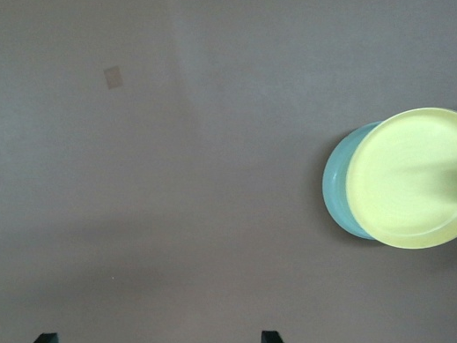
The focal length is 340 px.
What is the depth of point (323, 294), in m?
0.550
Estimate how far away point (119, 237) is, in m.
0.553
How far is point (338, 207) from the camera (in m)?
0.495
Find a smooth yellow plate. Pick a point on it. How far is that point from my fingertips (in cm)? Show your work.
Where the fingertips would meet: pixel (161, 338), depth: about 16.4 cm
Smooth yellow plate: pixel (404, 174), depth: about 45.8 cm
Ahead = object depth - fingertip depth = 45.8 - 16.4 = 29.4 cm
Right of the fingertips: about 31.0 cm
Down from the fingertips: about -11.0 cm
Distance = sqrt(ahead^2 + right^2 + down^2) = sqrt(29.4^2 + 31.0^2 + (-11.0)^2) = 44.1 cm
